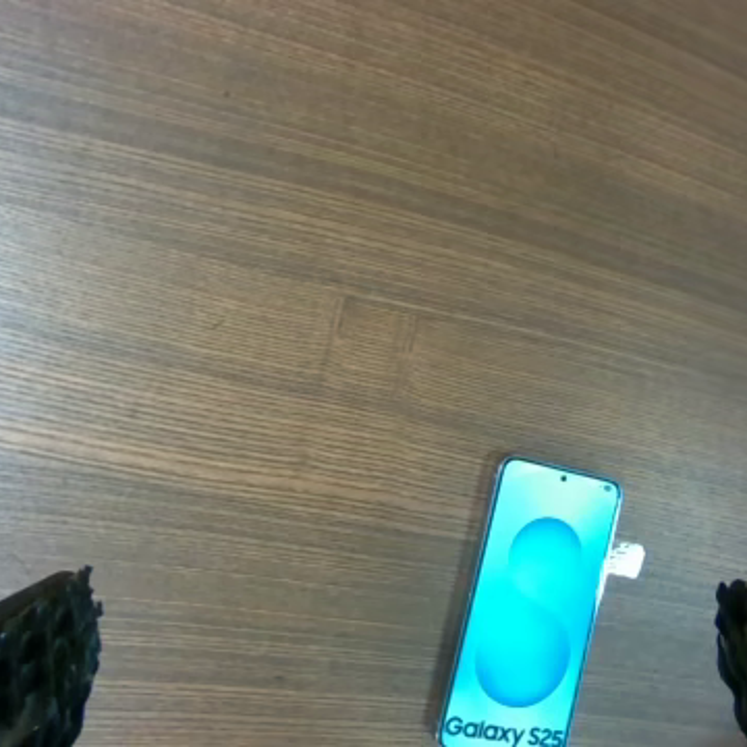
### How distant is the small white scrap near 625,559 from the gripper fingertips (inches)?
11.6in.

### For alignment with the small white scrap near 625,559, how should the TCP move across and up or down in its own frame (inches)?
4.3in right, then 6.9in down.

